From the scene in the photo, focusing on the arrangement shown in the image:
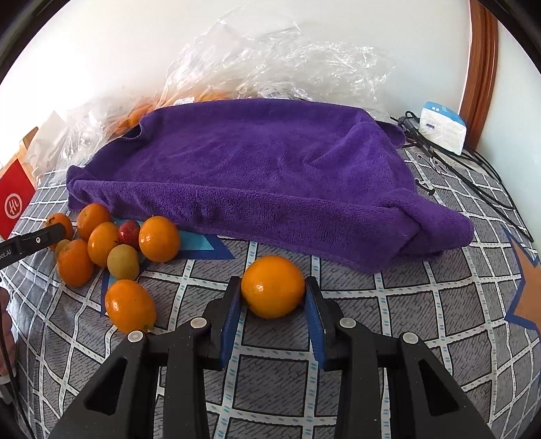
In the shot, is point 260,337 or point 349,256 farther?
point 349,256

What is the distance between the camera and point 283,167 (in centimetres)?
19.3

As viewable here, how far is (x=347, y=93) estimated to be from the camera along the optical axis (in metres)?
0.311

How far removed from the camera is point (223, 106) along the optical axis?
0.906 feet

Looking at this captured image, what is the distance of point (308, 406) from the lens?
0.074 metres

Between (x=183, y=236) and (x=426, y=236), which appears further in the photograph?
(x=183, y=236)

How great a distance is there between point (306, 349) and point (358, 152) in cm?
17.8

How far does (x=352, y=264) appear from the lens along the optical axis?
0.414 ft

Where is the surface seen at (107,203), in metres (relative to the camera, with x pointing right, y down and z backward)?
(-0.160, -0.018, -0.164)

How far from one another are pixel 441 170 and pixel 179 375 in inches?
12.61

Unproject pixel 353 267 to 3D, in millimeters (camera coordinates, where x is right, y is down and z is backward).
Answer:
(53, 31, -126)

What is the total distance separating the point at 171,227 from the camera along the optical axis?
0.133 m

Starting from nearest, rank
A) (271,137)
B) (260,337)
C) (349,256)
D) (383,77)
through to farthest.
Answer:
(260,337) → (349,256) → (271,137) → (383,77)

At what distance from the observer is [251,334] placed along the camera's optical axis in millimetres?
103

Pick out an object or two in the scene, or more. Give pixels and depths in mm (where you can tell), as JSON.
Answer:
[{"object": "red bag", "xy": [13, 201]}, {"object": "smaller orange", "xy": [272, 294], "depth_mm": 96}, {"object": "towel", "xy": [269, 166], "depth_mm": 198}]

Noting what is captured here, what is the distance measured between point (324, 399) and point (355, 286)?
0.070 meters

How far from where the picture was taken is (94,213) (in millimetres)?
142

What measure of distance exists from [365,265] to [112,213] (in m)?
0.222
